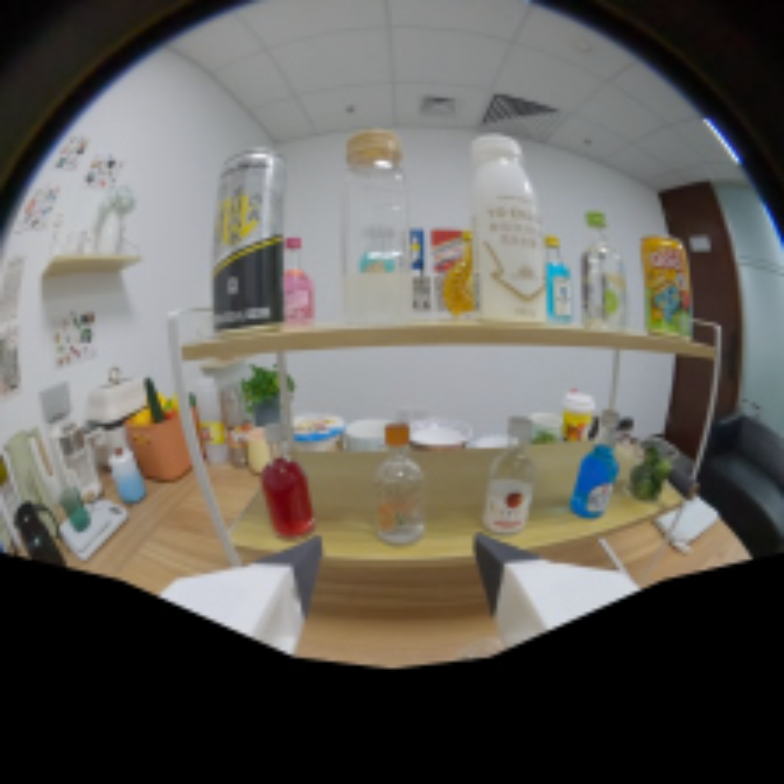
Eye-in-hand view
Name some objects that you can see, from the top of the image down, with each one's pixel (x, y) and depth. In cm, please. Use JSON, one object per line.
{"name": "black and silver can", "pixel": [250, 204], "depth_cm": 16.0}
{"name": "clear glass bottle", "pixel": [376, 236], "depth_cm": 16.8}
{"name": "clear glass bottle", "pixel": [509, 253], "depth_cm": 16.8}
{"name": "clear glass bottle", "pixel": [603, 271], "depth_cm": 16.9}
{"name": "clear glass bottle", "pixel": [558, 274], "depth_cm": 26.8}
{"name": "pink bottle", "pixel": [299, 292], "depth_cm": 28.9}
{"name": "green potted plant", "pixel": [260, 390], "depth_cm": 135.7}
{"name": "orange basket", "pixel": [162, 449], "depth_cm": 54.0}
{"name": "clear glass bottle", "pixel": [512, 477], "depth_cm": 21.2}
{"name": "clear glass bottle", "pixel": [400, 481], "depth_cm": 21.1}
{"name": "blue bottle", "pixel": [593, 488], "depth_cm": 21.7}
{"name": "red liquid bottle", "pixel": [288, 498], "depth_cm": 22.1}

